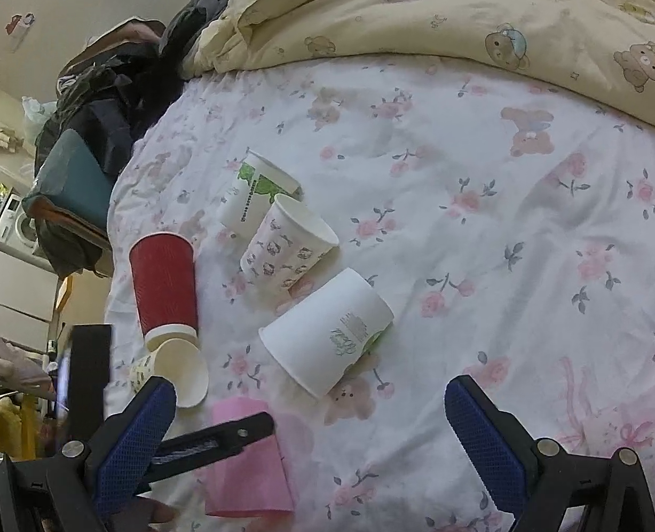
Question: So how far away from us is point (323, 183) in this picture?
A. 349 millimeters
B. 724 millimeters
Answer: A

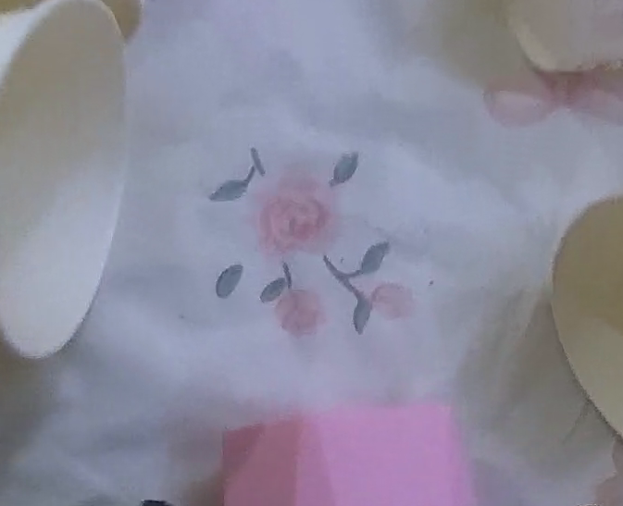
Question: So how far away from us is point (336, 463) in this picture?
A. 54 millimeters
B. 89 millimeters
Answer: B

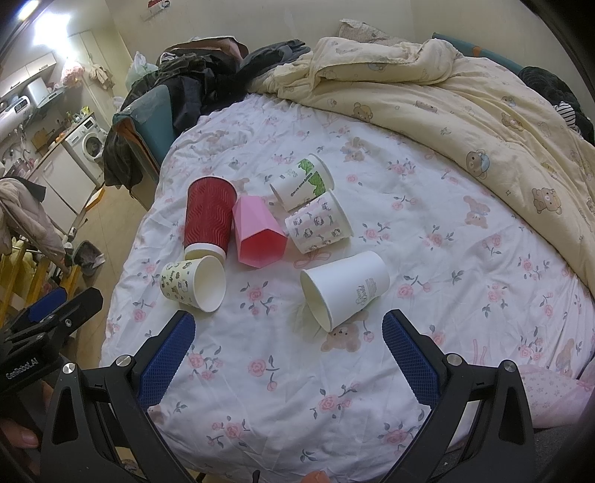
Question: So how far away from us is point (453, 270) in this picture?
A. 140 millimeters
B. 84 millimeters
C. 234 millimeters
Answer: C

